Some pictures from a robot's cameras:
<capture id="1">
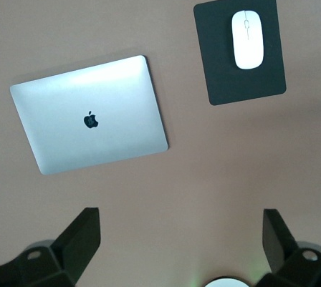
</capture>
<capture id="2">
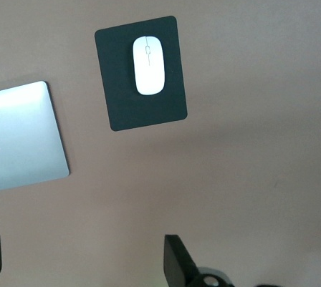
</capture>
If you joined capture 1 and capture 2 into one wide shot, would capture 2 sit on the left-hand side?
no
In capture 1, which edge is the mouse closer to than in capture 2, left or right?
right
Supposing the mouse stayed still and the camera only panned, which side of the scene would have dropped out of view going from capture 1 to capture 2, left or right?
left
